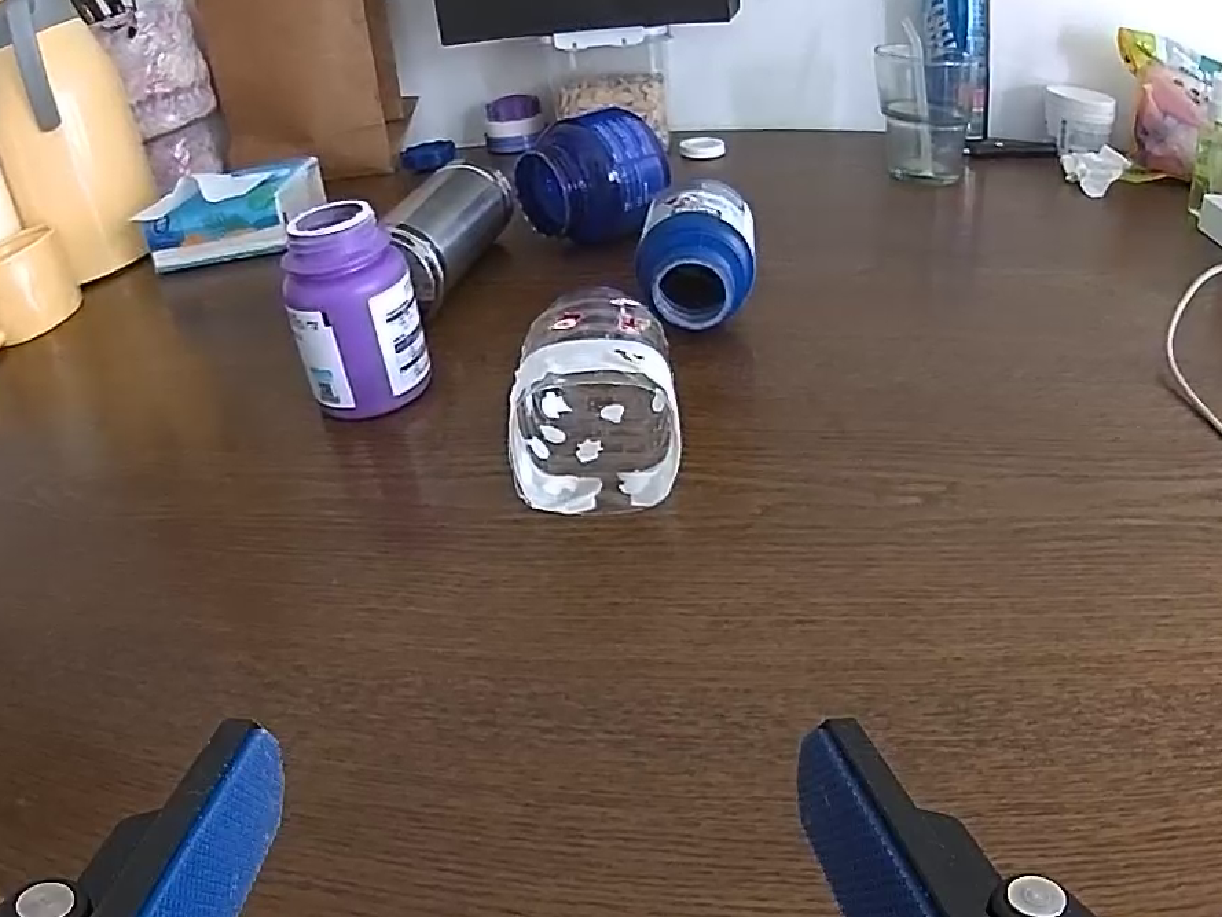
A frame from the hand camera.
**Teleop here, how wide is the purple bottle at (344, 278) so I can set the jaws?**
6.1 centimetres

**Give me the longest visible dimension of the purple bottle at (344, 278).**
10.9 centimetres

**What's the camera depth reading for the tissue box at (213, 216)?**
61.6 centimetres

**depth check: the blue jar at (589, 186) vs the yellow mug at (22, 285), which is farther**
the yellow mug

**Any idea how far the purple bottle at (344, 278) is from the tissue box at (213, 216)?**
32.3 centimetres

